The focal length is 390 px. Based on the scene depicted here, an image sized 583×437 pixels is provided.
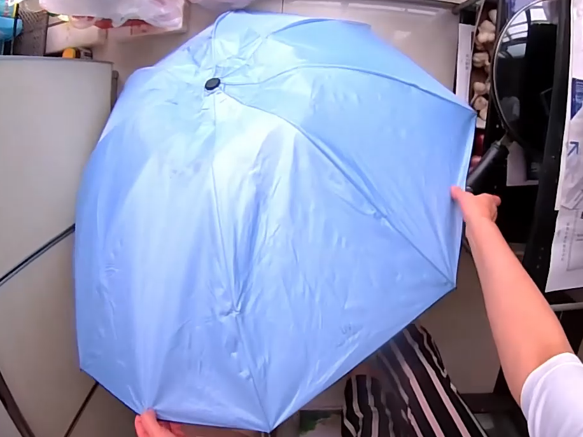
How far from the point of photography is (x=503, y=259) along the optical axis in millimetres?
451

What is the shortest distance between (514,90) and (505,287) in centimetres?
43.8

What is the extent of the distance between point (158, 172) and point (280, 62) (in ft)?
0.838

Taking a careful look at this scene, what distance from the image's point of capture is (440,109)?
0.648 meters

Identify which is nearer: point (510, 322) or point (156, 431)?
point (510, 322)

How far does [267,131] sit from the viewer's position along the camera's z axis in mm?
529

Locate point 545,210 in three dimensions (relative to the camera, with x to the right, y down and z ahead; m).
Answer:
(0.381, -0.012, 0.504)

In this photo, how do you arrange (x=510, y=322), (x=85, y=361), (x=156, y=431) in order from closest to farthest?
(x=510, y=322) → (x=156, y=431) → (x=85, y=361)

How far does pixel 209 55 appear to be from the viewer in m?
0.637

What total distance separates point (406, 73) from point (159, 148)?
45.7 cm

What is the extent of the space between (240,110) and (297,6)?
1.336m

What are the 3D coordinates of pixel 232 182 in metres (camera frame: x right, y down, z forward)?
(-0.078, -0.046, 0.513)

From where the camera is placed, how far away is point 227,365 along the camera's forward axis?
497 mm

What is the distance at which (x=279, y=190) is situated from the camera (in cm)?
53.0

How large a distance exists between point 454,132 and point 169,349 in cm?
59.3

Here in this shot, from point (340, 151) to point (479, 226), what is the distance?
228mm

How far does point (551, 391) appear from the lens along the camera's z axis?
0.272 metres

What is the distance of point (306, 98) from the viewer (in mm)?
553

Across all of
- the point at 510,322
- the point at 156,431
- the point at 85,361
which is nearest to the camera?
the point at 510,322

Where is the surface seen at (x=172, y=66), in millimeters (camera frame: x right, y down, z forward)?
(-228, -270, 657)

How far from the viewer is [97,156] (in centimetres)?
62.9
